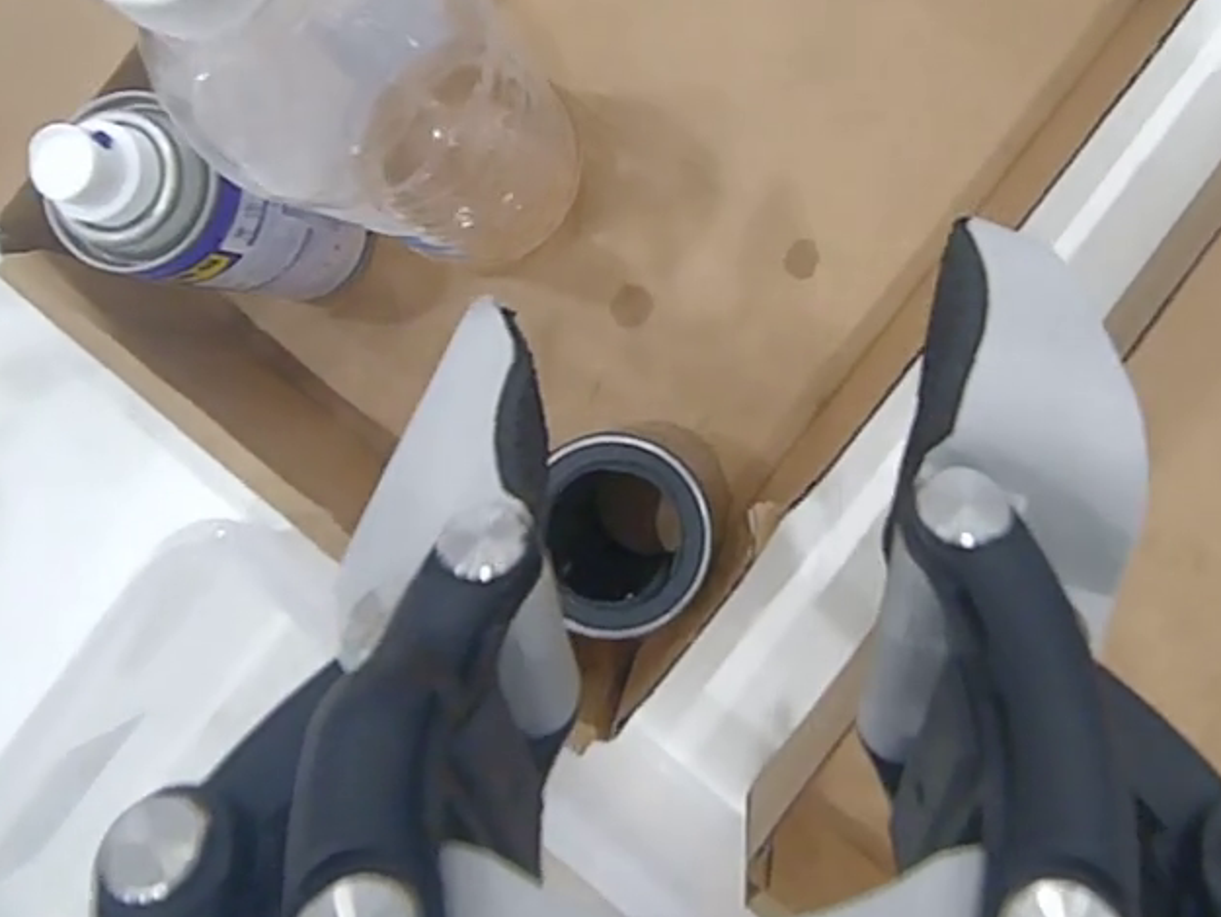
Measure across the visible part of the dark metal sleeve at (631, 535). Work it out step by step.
Real size ≈ 5.1 cm
Endpoints: (631, 434), (631, 642)
Size in pixels = 642 - 434 = 208 px
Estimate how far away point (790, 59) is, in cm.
30.5
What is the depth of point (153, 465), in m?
0.31
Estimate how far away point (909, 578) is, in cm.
8.4
